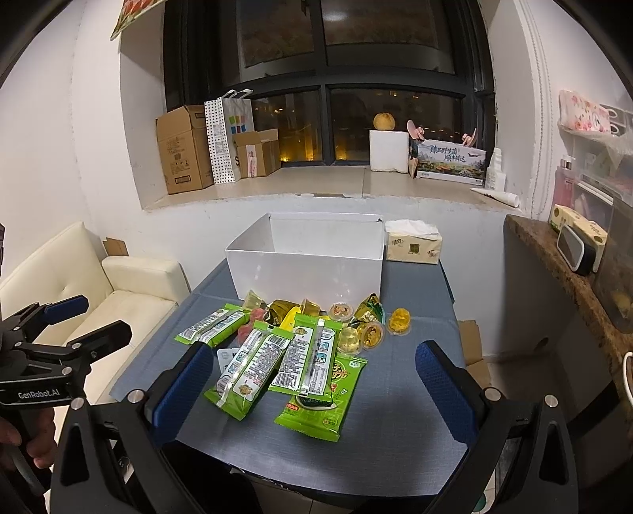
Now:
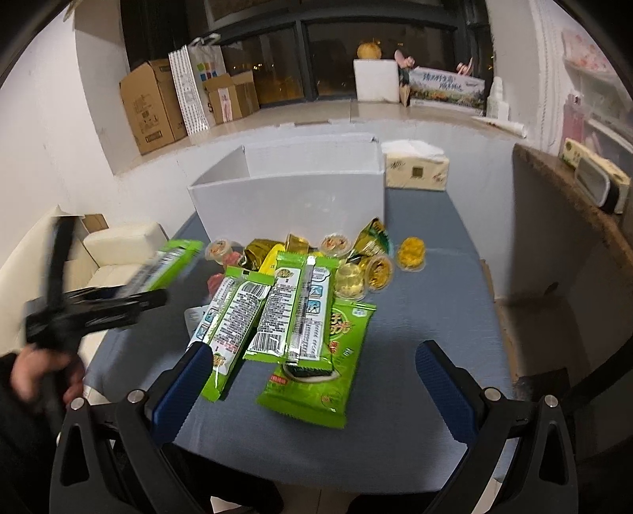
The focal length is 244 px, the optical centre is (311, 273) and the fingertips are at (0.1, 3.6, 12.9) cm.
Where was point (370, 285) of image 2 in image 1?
[364, 344]
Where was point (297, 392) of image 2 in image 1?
[305, 416]
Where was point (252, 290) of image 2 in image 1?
[276, 341]
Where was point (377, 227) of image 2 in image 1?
[374, 300]
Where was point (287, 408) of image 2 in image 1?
[296, 426]
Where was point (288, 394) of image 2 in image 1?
[298, 416]
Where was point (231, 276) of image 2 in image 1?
[259, 328]
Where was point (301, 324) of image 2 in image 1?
[312, 369]
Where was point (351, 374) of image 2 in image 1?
[345, 406]
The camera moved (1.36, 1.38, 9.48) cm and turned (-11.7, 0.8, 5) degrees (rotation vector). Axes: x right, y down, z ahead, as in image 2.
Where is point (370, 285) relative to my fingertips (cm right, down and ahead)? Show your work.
In image 1: (364, 344)
Lens distortion: small
Corrected for the turn = (364, 344) rotated by (11.7, -0.8, -5) degrees = (362, 288)
Disparity in x = 362 - 370 = -8 px, too small to triangulate
Depth ≈ 28.6 cm
Right of the camera = (x - centre x) · depth / focal length = (370 - 311) · 28.6 / 244 = 6.9 cm
Down from the camera = (y - centre y) · depth / focal length = (285 - 273) · 28.6 / 244 = 1.4 cm
From the fingertips = (right, down, depth) - fingertips = (6.9, 1.4, 28.6) - (0.1, 3.6, 12.9) = (6.8, -2.2, 15.7) cm
Would closing now pinch that exact spot? no
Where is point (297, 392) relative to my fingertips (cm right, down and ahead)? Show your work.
In image 1: (305, 416)
Lens distortion: too large to triangulate
Depth ≈ 19.4 cm
Right of the camera ≈ -1.2 cm
Down from the camera ≈ 10.3 cm
From the fingertips = (right, down, depth) - fingertips = (-1.2, 10.3, 19.4) - (0.1, 3.6, 12.9) = (-1.3, 6.7, 6.5) cm
Would closing now pinch that exact spot? no
